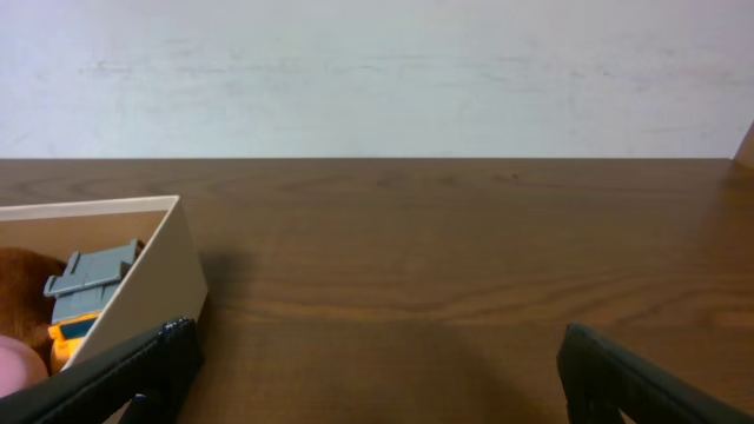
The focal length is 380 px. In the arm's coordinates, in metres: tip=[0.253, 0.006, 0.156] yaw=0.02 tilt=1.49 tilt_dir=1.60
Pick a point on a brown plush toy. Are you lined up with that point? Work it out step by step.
Brown plush toy: at (27, 266)
Spot straight below the gripper: below the picture
Offset right in the picture: about -0.253 m
Offset up in the picture: about 0.147 m
Picture right, in the arm's axes = (cos(yaw), sin(yaw)) = (cos(0.02), sin(0.02)) = (1.000, 0.020)
Picture up, in the arm's axes = (-sin(yaw), cos(yaw)) = (-0.020, 1.000)
Move = offset right * picture right + offset up * picture up = -0.253 * (1.000, 0.020) + 0.147 * (-0.020, 1.000) = (-0.256, 0.142) m
Goal = tip + move = (0.253, 0.006) + (-0.256, 0.142) = (-0.003, 0.148) m
Length of the move = sqrt((-0.256)^2 + 0.142^2) = 0.293 m
Lined up (within 0.02 m)? 0.293 >= 0.02, so no
